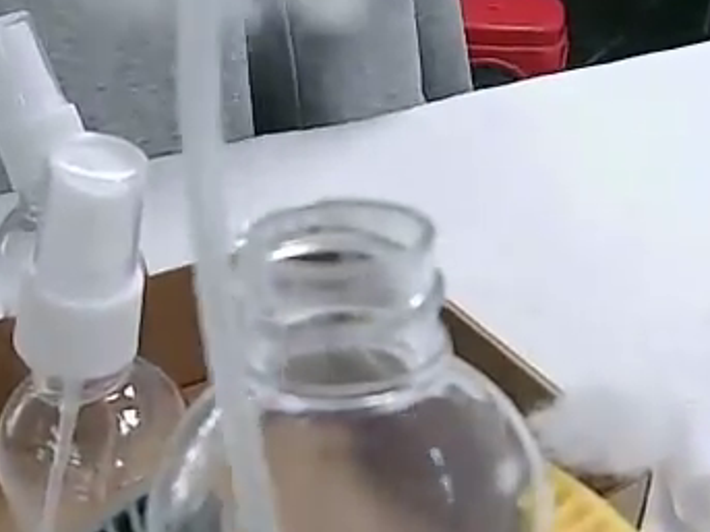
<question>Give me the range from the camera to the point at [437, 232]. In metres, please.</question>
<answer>0.428 metres</answer>
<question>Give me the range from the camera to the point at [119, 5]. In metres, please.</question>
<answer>0.437 metres</answer>
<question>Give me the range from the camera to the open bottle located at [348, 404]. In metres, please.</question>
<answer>0.092 metres</answer>
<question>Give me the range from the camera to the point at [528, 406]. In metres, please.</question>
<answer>0.255 metres</answer>
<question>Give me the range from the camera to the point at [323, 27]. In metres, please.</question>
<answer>0.512 metres</answer>
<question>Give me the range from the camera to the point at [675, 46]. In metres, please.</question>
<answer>1.855 metres</answer>
